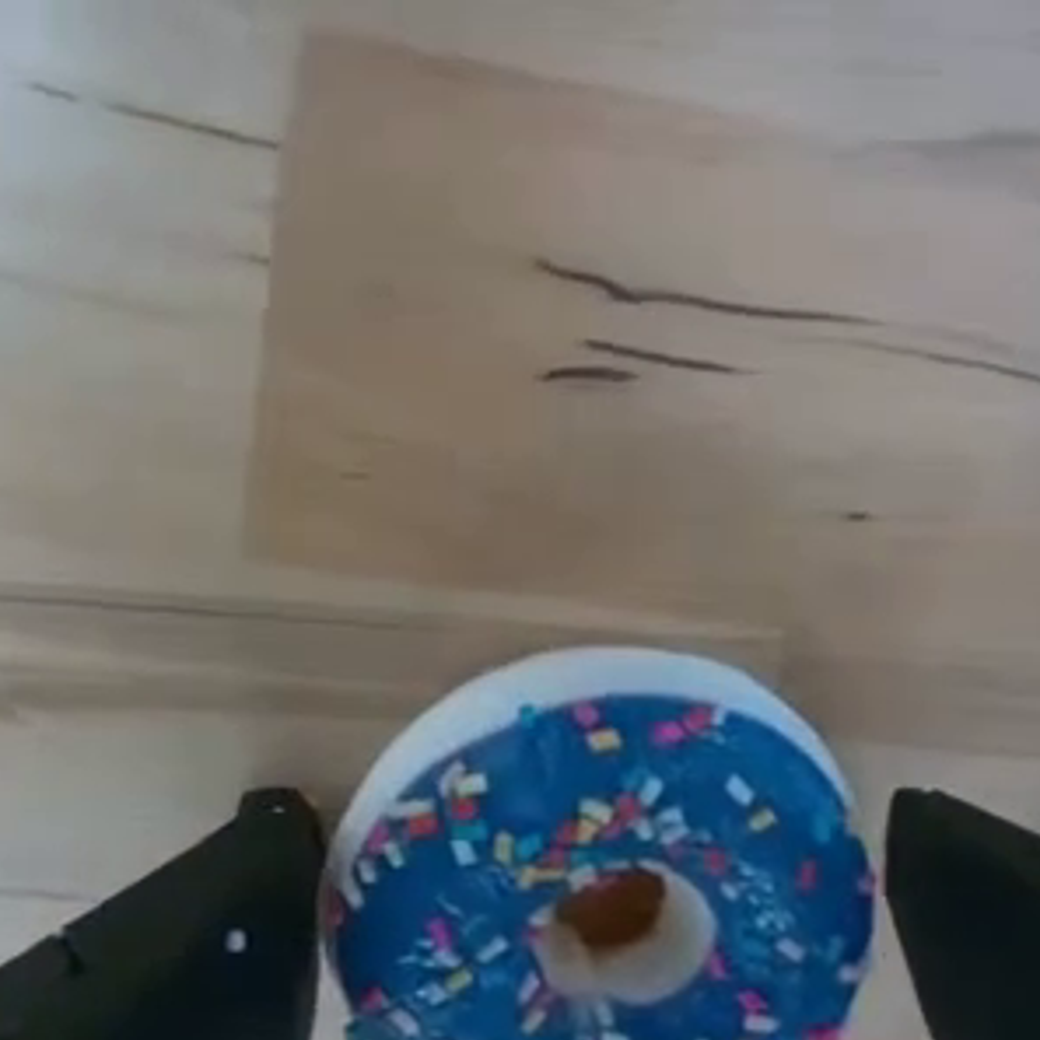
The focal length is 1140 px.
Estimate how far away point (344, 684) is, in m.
0.102
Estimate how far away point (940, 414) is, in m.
0.102
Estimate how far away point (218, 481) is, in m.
0.096
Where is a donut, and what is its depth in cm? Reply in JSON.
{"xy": [530, 908], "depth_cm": 9.4}
